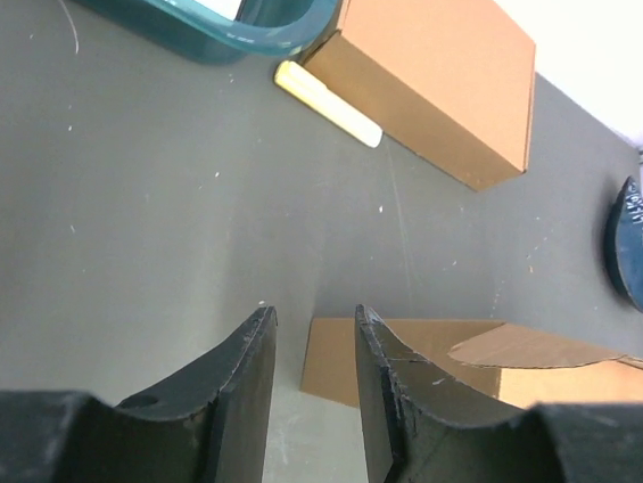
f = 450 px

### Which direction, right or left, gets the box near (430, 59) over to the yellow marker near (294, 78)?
left

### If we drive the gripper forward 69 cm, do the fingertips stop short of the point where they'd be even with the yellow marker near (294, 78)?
no

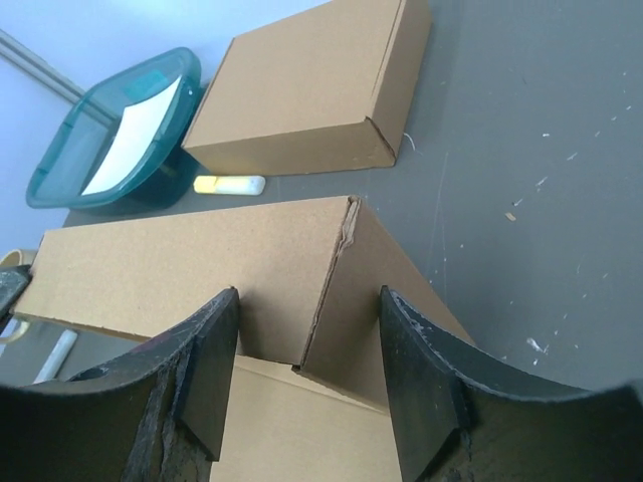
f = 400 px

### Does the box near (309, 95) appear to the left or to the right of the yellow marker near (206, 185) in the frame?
right

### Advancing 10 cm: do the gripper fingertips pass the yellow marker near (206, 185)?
no

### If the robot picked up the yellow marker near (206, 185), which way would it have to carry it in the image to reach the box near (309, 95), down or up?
up

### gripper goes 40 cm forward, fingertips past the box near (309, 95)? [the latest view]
yes

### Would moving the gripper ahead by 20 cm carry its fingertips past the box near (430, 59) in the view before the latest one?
no

